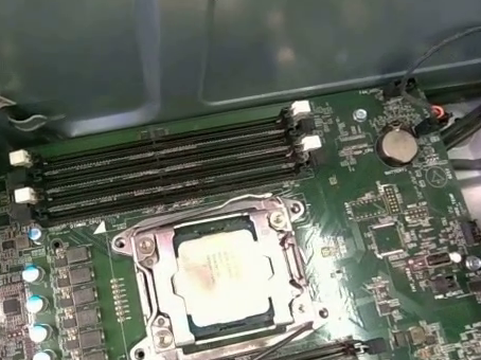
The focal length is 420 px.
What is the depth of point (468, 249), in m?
0.226
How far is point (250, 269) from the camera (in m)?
0.209
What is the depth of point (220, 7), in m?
0.160
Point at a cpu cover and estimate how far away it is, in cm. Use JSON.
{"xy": [147, 283], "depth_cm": 20.9}
